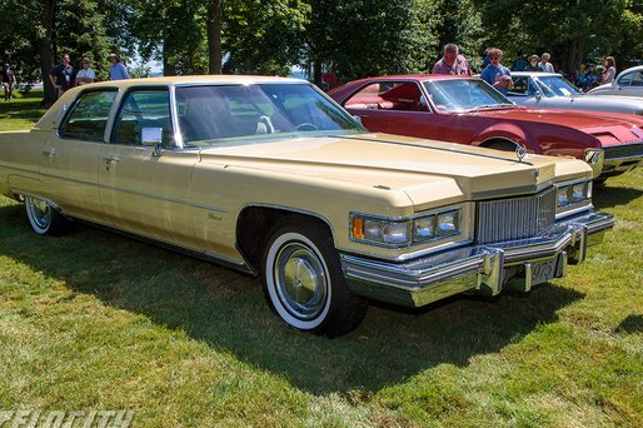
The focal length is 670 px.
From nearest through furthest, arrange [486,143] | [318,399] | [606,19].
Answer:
[318,399]
[486,143]
[606,19]

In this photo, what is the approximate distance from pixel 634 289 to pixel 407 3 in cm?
2576

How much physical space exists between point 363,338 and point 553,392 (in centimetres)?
112

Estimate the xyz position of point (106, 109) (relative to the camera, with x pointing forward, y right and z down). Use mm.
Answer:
(5394, -1731, -843)

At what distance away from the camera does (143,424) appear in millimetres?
3043

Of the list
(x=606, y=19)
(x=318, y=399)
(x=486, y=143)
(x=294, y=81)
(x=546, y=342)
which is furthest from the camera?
(x=606, y=19)

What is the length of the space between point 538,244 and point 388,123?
420 cm

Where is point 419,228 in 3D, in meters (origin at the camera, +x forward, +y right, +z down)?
(3.49, 0.51, 0.08)

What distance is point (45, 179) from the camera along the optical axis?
5.91m

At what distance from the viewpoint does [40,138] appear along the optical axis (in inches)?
235

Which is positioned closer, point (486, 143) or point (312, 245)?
point (312, 245)

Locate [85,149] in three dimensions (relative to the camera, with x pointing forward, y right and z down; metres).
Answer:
(5.38, -1.90, -0.52)

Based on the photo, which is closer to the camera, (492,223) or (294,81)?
(492,223)

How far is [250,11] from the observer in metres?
22.1

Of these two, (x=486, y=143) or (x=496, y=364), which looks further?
(x=486, y=143)

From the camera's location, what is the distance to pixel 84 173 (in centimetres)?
537

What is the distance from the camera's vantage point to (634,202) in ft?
25.4

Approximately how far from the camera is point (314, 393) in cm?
332

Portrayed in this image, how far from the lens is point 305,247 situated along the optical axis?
3912mm

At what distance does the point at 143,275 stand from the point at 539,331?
2.91m

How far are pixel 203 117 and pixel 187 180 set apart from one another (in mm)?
595

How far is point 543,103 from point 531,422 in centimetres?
925

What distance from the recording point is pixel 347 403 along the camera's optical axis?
3.22 meters
